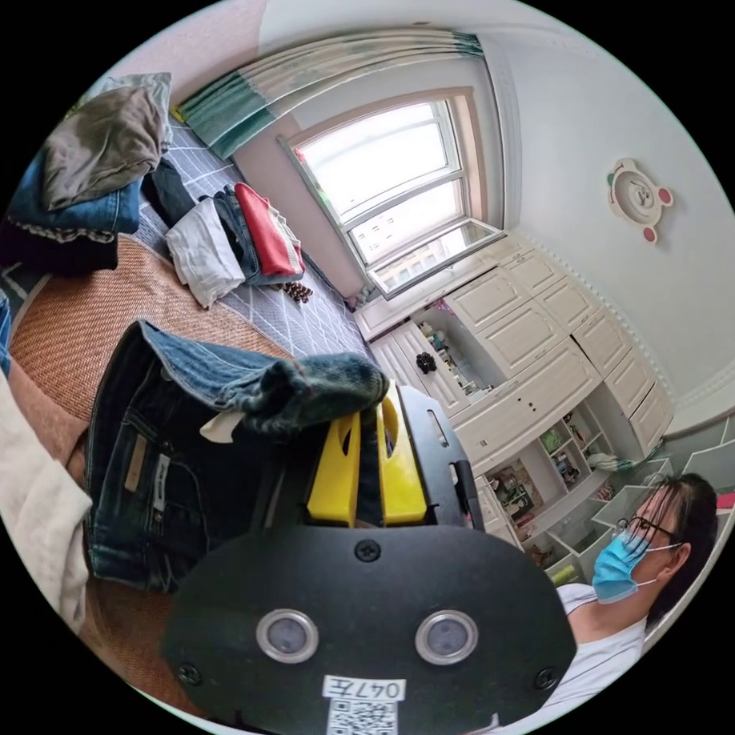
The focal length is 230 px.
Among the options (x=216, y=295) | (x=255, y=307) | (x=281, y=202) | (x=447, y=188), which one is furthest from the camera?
(x=447, y=188)

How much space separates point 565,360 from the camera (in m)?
2.378

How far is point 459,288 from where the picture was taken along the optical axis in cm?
337.5

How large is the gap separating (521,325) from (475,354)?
83.4 cm

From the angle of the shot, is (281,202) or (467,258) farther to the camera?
(467,258)

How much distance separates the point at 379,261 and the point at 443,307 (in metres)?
1.557

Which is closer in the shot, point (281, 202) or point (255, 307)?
point (255, 307)

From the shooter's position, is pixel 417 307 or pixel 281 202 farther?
pixel 417 307

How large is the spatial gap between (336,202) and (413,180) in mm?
1381

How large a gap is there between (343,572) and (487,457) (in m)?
2.964

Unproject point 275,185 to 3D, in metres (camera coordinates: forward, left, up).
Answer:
(2.102, 1.115, 2.225)

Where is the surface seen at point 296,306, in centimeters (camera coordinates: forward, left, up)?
(159.0, 52.2, 45.4)

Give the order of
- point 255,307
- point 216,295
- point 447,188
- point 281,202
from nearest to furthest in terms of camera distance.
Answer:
point 216,295 < point 255,307 < point 281,202 < point 447,188

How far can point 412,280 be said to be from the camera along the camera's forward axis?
354.3cm

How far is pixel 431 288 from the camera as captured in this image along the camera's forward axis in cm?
351.2

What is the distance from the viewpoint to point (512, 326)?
2.860m

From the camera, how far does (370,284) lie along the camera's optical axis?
13.144 feet

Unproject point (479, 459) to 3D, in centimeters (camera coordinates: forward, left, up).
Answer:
(241.1, -137.7, -111.8)

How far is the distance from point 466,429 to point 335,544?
294.9cm

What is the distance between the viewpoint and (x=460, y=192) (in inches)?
129.58

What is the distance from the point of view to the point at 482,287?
323.9 cm

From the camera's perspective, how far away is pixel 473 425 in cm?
260.2

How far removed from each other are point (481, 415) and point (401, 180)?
3.784 meters
